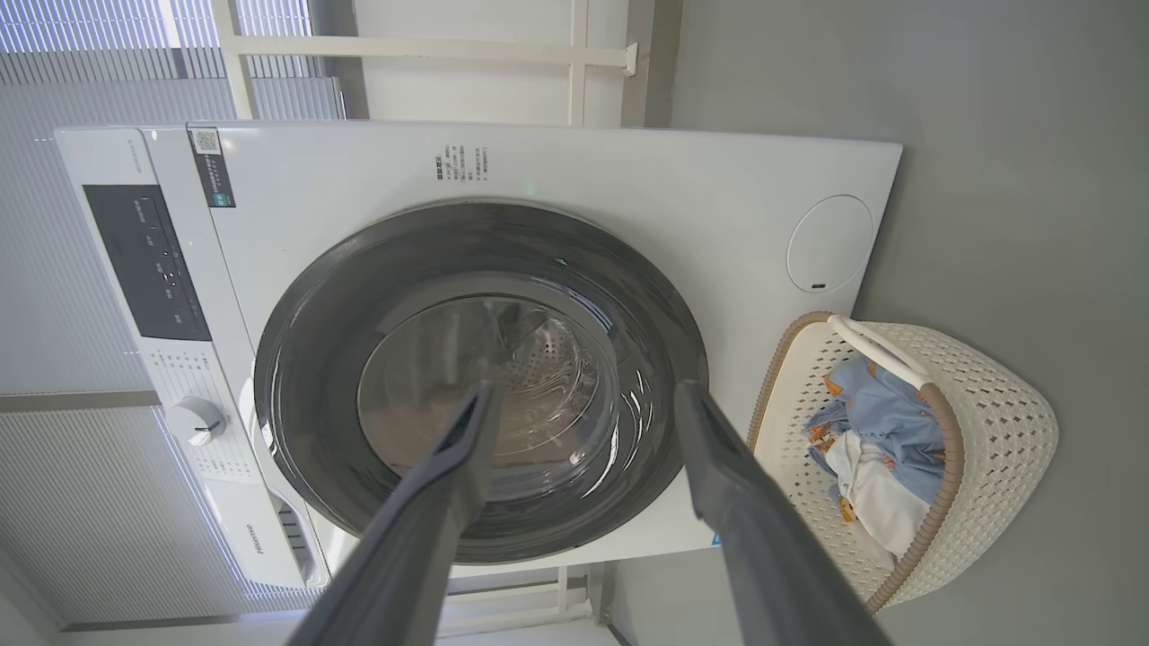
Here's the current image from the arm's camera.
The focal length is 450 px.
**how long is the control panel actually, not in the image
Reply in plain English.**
I'd put the control panel at 14.2cm.

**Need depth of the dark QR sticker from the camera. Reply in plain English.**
I'd estimate 35.7cm.

